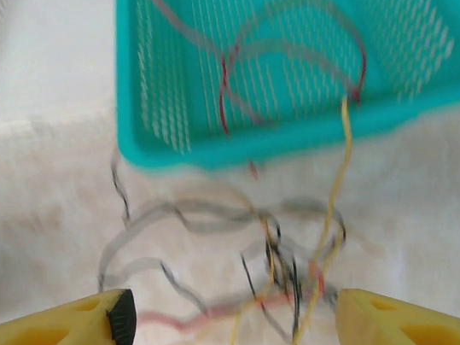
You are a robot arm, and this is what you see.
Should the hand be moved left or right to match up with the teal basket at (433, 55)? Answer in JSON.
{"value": "right"}
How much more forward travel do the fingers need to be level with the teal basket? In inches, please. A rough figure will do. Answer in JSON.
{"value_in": 8}
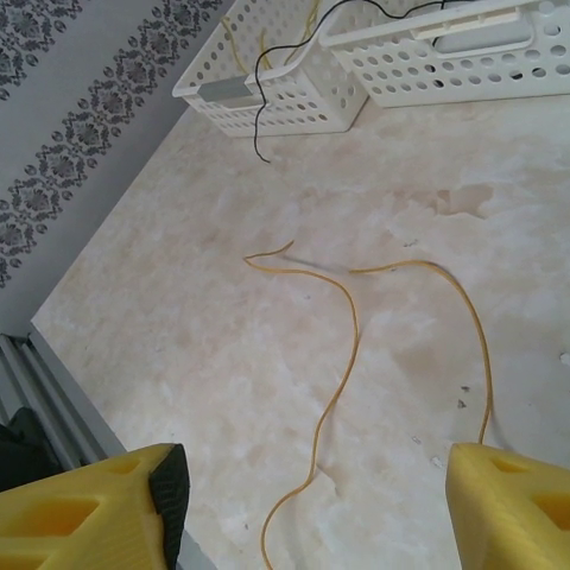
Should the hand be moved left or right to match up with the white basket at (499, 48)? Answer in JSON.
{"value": "right"}
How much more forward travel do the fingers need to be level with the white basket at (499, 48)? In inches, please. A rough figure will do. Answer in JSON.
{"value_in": 10}
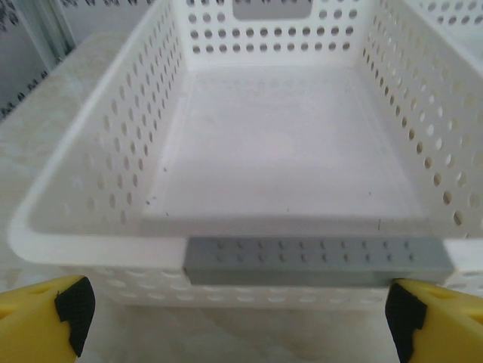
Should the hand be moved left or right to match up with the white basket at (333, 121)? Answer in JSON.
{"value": "right"}
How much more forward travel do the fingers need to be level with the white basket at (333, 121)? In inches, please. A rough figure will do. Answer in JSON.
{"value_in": 7}
